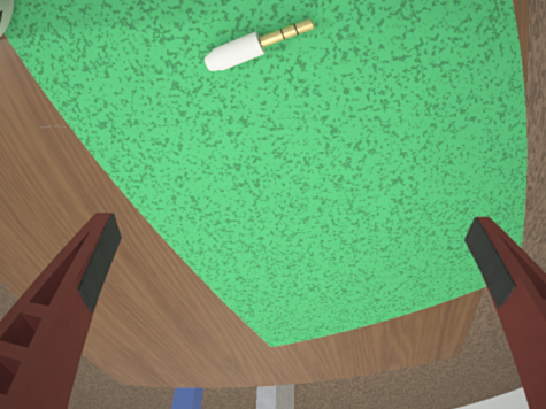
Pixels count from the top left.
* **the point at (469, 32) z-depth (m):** 0.173
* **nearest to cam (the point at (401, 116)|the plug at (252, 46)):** plug at (252, 46)
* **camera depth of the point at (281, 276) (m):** 0.316
